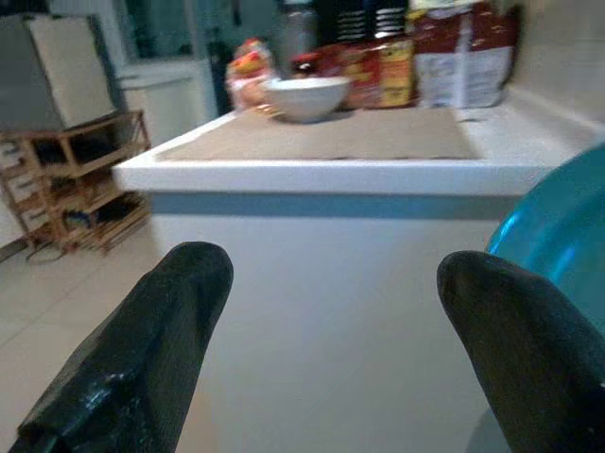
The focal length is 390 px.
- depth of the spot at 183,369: 2.9 inches
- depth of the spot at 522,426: 2.8 inches
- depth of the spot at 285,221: 18.9 inches
